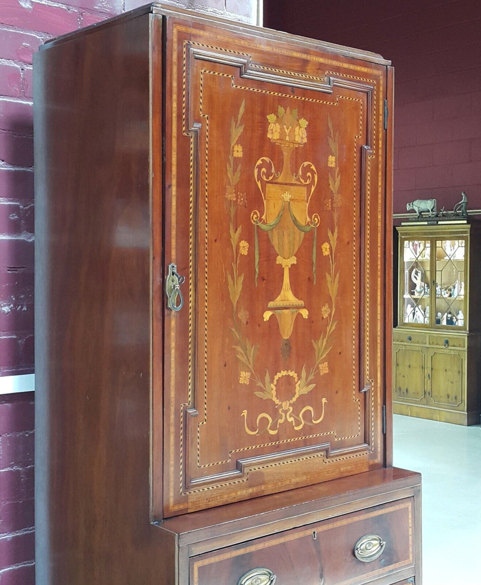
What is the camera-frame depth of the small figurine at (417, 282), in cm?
843.0
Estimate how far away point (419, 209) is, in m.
8.195
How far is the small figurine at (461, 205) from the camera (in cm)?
800.0
